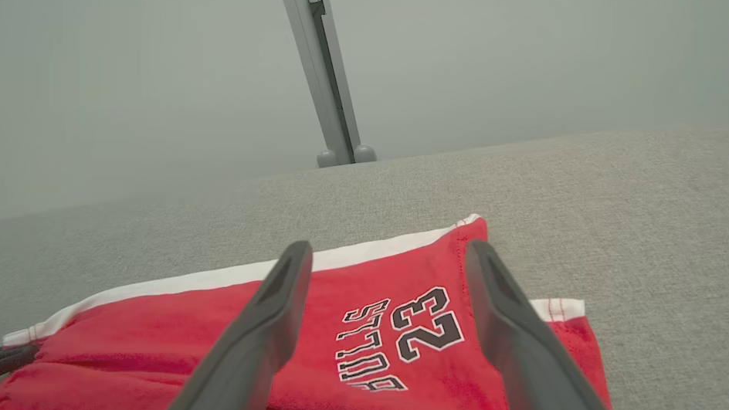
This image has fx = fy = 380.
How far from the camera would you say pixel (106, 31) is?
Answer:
about 25.7in
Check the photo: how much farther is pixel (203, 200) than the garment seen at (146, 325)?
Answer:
about 6.4in
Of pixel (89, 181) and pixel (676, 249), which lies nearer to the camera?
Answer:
pixel (676, 249)
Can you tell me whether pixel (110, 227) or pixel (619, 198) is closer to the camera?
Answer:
pixel (619, 198)
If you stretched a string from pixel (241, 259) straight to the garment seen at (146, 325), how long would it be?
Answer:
about 2.9in
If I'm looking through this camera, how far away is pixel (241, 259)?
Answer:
about 11.2in
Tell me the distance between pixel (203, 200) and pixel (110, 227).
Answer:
about 3.6in
